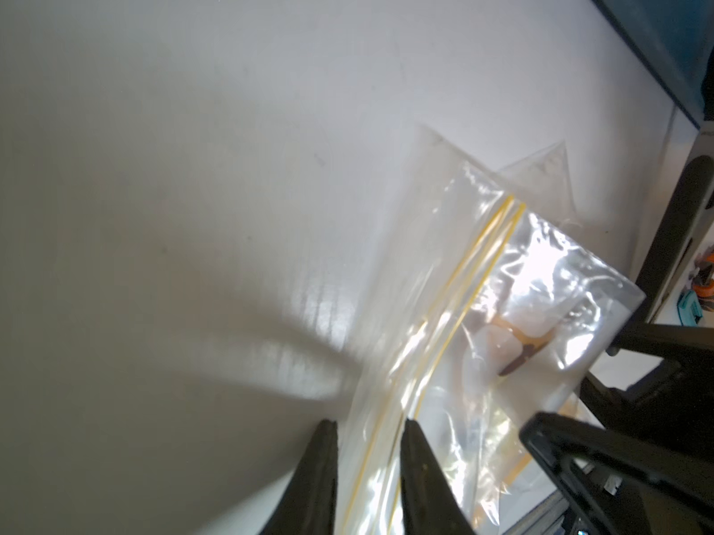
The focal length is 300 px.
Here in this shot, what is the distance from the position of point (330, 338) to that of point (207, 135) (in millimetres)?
56

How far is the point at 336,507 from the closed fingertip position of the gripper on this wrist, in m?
0.024

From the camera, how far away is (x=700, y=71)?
16.7cm

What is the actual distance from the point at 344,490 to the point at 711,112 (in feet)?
0.885

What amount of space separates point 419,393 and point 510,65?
106 millimetres

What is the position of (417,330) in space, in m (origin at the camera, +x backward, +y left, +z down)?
(-0.101, -0.021, 0.020)

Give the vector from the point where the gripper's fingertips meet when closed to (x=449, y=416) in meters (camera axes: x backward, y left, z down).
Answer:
(-0.024, -0.033, 0.006)

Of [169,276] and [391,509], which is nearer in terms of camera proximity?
[169,276]

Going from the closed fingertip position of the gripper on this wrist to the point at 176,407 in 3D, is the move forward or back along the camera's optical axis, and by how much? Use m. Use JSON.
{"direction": "back", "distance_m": 0.024}

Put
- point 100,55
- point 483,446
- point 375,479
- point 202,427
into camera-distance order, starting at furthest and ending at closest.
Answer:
point 483,446, point 375,479, point 202,427, point 100,55

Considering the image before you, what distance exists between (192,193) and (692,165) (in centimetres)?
27.3

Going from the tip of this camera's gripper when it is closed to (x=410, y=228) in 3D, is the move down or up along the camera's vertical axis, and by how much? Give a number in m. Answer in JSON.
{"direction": "up", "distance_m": 0.061}

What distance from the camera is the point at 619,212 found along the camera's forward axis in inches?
6.88

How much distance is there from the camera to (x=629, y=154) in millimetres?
159

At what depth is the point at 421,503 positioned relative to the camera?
0.210ft

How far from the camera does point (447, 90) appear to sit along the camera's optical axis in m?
0.082

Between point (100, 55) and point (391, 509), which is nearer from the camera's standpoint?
point (100, 55)

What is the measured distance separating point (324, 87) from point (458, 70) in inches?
1.64

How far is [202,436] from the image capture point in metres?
0.077

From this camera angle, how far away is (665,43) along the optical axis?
13.2 cm

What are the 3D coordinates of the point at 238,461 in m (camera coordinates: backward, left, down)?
(-0.084, 0.032, 0.050)

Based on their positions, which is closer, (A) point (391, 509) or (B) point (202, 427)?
(B) point (202, 427)

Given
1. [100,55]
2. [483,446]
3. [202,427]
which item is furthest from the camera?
[483,446]

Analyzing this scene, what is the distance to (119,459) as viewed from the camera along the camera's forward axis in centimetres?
6.8

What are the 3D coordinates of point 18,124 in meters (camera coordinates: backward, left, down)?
(-0.047, 0.050, -0.020)

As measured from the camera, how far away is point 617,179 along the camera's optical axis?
0.523 feet
